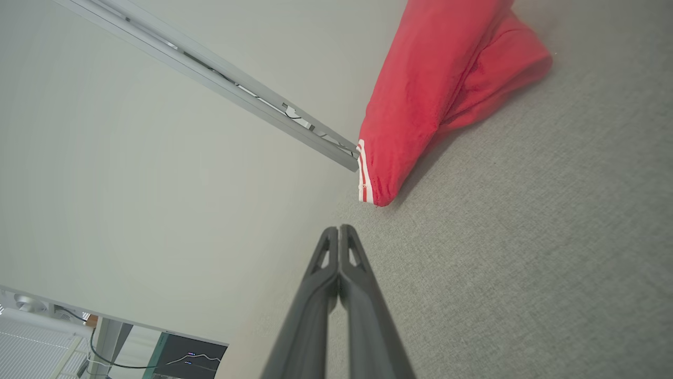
Query: Give me the range from the camera to point (404, 69).
A: 242 millimetres B: 493 millimetres
Result: A
Query: Does the camera see point (466, 365) at a greater distance than point (223, 82)?
A: No B: Yes
Result: A
Query: Out of point (428, 262) and point (409, 97), which one is the farther away?
A: point (428, 262) B: point (409, 97)
Result: B
Query: Camera distance of point (576, 179)?
A: 41 millimetres B: 74 millimetres C: 134 millimetres
Result: C
Query: Compute the depth of point (502, 116) in camera coordinates.
A: 387 millimetres B: 273 millimetres C: 193 millimetres
Result: C
